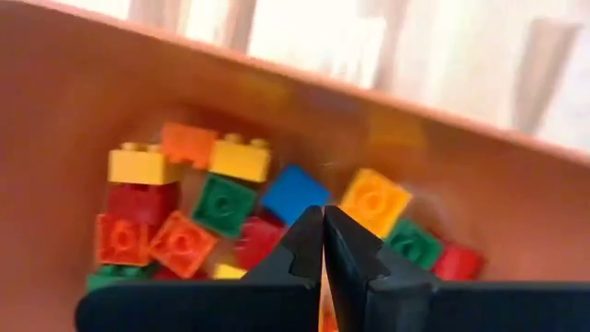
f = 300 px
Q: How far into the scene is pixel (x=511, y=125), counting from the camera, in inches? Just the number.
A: 8.1
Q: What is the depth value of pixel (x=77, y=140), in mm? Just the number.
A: 196
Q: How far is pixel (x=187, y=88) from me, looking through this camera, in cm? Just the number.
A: 19.1
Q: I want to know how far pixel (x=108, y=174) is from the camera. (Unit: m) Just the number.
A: 0.200
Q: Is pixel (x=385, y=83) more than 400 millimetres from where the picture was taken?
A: No.
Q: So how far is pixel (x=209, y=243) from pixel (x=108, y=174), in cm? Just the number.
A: 8.7
